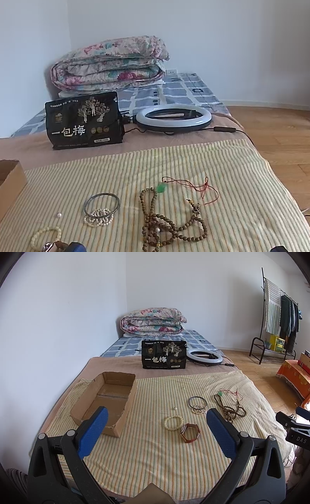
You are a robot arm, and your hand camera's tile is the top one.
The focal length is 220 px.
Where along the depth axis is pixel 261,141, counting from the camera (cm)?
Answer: 128.0 cm
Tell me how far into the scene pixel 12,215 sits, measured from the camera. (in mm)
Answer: 378 mm
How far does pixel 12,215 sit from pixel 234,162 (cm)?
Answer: 52.6 cm
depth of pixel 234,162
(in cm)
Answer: 47.7 cm
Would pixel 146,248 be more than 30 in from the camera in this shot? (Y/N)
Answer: N
